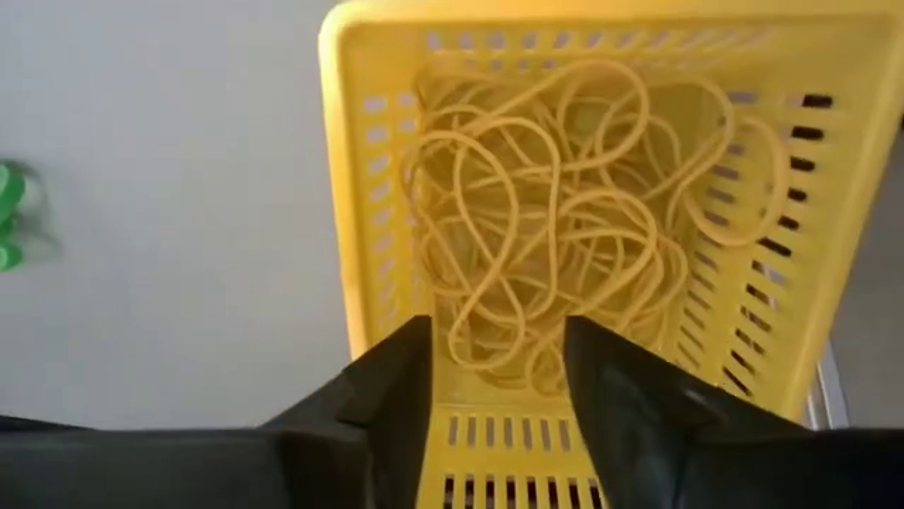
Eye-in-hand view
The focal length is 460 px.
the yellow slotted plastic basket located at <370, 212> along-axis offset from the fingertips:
1 cm
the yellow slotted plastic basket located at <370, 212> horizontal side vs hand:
left
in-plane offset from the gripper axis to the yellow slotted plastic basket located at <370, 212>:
3 cm to the left / 3 cm up
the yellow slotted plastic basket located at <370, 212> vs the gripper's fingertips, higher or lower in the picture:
higher
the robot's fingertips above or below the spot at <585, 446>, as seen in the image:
above
